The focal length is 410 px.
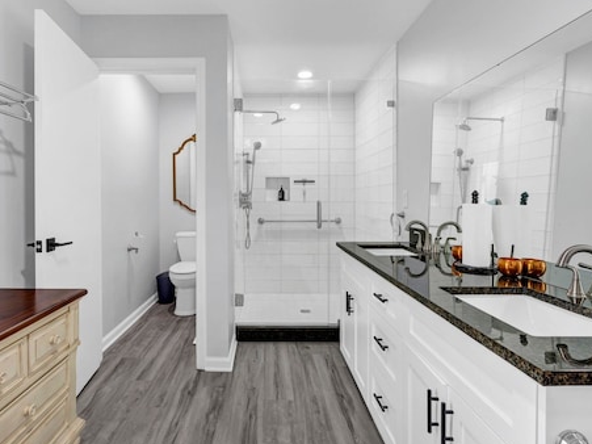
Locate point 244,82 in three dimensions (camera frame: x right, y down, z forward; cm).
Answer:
(-50, -136, 384)

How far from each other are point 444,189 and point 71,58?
7.84 ft

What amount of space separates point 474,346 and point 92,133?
250 cm

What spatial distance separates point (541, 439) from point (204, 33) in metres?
2.83

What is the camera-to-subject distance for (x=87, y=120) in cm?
249

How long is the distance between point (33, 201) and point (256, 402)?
176 centimetres

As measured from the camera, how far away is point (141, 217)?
162 inches

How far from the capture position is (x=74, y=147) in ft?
7.53

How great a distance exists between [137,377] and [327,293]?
1.85 meters

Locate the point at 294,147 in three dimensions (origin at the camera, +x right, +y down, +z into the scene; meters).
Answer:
(-0.02, -0.76, 4.11)

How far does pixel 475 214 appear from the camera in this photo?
1.88 metres

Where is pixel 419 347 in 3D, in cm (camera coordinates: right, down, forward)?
(43, 44, 151)

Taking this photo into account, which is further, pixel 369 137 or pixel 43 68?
pixel 369 137

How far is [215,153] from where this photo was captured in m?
2.80

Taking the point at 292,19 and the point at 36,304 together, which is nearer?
the point at 36,304

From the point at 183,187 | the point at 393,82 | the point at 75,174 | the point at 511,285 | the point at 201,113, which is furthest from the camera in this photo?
the point at 183,187

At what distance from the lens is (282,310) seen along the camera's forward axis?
3.92 metres

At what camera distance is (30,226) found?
86.0 inches

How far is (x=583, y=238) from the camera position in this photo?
4.95 feet

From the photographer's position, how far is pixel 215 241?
9.36ft

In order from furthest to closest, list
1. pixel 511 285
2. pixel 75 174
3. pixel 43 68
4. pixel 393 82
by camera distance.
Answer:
pixel 393 82
pixel 75 174
pixel 43 68
pixel 511 285

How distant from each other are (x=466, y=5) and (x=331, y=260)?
257cm
